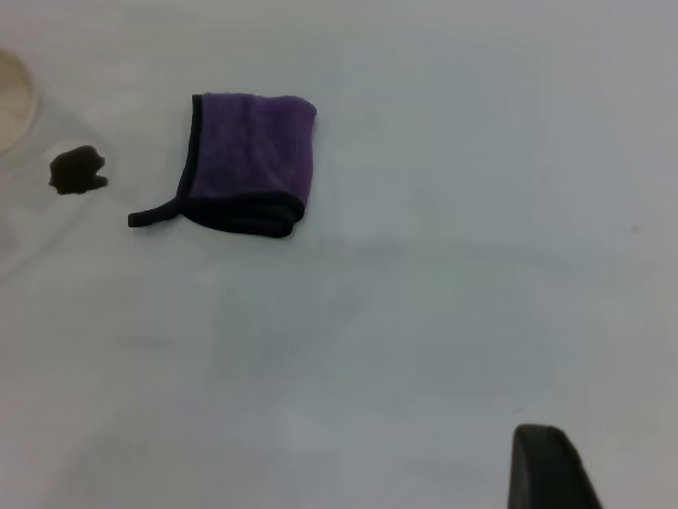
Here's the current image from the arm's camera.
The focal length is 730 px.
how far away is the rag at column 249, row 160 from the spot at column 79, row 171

14.1 cm

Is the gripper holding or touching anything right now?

No, the gripper doesn't appear to be holding or touching anything.

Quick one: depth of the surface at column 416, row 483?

45.7 cm

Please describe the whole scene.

A pale, mostly bare surface fills the view, with a folded purple cloth trimmed in black lying toward the upper left. Next to it is a small, dark, irregular lump, and a round cream-colored object is partly cut off at the left edge. A dark part, probably of the gripper, pokes in at the bottom right.

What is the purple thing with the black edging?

It is a folded piece of soft cloth, like a small towel or rag.

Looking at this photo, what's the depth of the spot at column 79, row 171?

59.2 cm

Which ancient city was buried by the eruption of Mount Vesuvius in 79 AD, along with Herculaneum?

Pompeii was buried by that eruption.

